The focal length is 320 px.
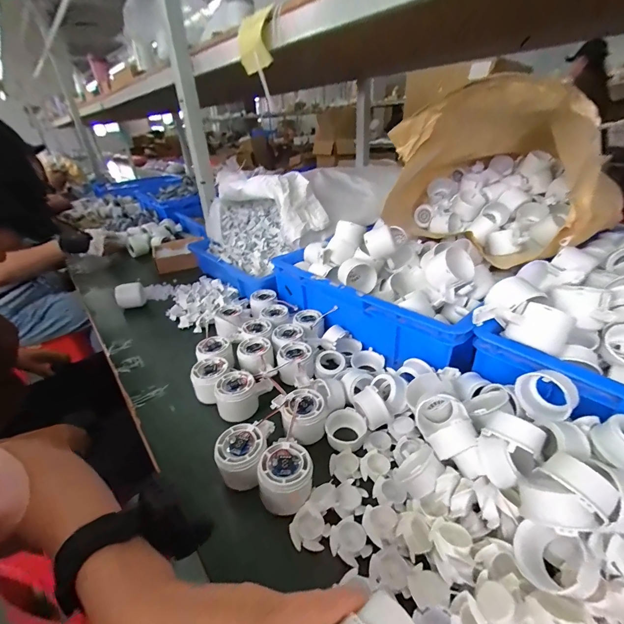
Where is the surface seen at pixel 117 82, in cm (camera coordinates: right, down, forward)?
(-71.1, -83.9, 116.9)

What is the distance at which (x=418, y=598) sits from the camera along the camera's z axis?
0.272 meters

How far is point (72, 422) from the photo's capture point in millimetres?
602

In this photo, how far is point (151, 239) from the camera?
106.0cm

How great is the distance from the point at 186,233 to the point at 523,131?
1.101 metres

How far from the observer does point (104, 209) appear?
1.465 metres

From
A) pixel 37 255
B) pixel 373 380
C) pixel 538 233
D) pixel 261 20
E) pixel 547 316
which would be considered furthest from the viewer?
pixel 37 255

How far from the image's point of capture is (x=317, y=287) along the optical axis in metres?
0.582

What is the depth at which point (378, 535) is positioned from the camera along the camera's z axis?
1.017 feet

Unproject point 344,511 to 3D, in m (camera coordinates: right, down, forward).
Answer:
(0.034, 0.214, 0.341)

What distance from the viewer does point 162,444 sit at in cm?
45.3

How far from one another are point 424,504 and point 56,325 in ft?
4.165

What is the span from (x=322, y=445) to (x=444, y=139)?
0.639 metres

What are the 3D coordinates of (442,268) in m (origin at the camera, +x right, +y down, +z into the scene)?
(0.192, -0.065, 0.469)

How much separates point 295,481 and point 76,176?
2530mm

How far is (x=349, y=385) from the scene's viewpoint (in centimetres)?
45.8

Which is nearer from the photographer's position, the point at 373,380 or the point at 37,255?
the point at 373,380

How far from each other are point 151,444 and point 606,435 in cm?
53.1

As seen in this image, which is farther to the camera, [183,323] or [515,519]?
[183,323]

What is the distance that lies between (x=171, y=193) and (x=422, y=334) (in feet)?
4.187

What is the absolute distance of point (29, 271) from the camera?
100.3cm

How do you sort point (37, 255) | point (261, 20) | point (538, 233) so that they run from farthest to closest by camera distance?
1. point (37, 255)
2. point (538, 233)
3. point (261, 20)

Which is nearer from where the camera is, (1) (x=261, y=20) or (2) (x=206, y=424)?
(2) (x=206, y=424)
